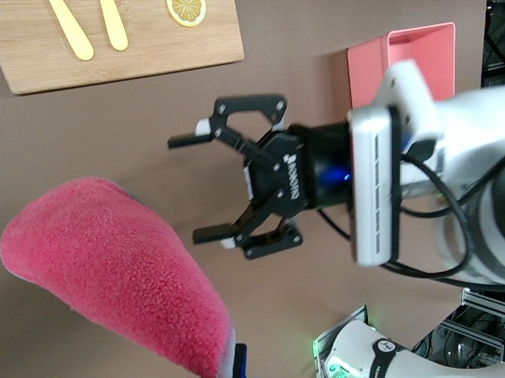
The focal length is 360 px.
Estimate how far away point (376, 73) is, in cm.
70.3
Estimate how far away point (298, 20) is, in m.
0.650
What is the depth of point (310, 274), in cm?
79.3
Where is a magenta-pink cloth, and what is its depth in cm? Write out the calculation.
Position in the image: (86, 242)
Endpoints: (99, 324), (162, 219)
Apparent size = sqrt((162 - 99)^2 + (324 - 219)^2) = 122 px
Physical size ≈ 5.2 cm
Distance from the camera = focal length * physical size / apparent size = 360 * 5.2 / 122 = 15.3 cm
